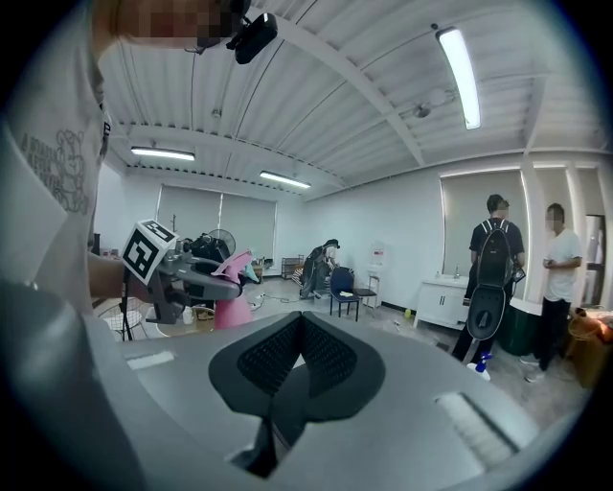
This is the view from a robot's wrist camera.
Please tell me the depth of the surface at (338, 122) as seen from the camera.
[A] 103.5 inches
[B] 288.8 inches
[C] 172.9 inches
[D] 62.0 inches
D
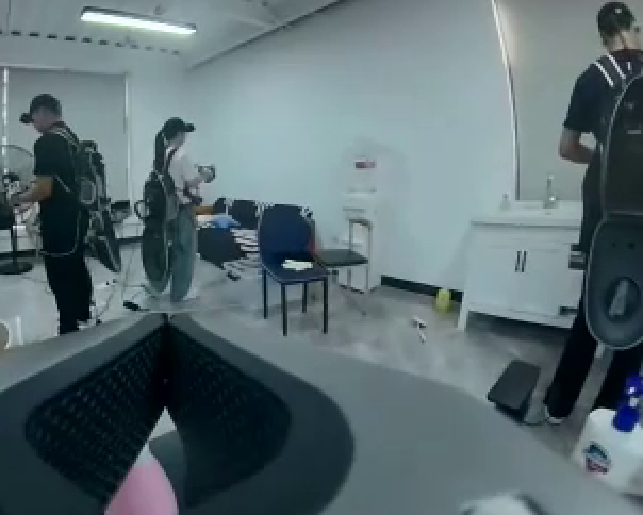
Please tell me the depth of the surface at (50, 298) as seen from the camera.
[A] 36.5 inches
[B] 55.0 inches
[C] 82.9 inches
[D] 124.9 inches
C
